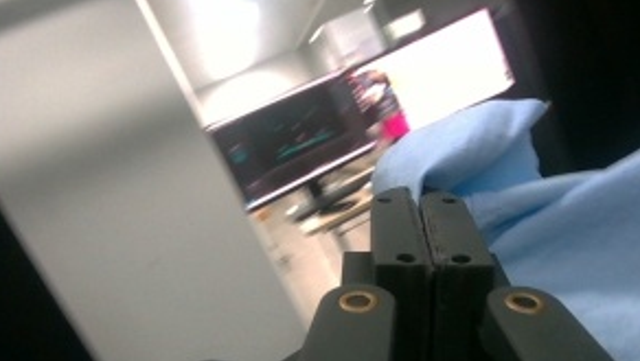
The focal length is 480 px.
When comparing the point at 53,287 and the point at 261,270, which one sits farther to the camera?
the point at 261,270

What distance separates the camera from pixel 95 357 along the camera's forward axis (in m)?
1.507

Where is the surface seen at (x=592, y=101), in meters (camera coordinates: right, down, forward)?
(0.868, -0.253, 1.442)

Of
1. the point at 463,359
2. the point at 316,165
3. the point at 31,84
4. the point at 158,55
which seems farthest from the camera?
the point at 316,165

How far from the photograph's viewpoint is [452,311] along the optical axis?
7.7 cm

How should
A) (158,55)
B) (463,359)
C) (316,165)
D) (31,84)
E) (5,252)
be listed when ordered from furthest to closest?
(316,165) → (158,55) → (31,84) → (5,252) → (463,359)

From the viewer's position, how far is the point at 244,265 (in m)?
1.783

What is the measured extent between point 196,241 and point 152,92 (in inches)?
20.95

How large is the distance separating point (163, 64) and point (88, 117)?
30.3 centimetres

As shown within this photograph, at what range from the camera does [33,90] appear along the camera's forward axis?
157.3cm

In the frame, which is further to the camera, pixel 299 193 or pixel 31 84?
pixel 299 193

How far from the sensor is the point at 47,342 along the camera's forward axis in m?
1.386

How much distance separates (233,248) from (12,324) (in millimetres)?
683

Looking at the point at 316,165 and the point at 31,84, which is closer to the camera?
the point at 31,84

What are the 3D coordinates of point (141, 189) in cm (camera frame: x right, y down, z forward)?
(-59.1, 3.2, 166.2)

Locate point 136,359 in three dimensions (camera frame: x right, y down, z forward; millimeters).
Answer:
(-584, 580, 1563)

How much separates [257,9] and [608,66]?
7.909ft

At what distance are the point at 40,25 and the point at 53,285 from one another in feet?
2.656

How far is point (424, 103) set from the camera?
6.780ft

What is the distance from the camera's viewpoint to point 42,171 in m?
1.547

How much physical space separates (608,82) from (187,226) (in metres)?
1.465

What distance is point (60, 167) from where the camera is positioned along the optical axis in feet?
5.148

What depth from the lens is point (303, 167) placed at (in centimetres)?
196.7
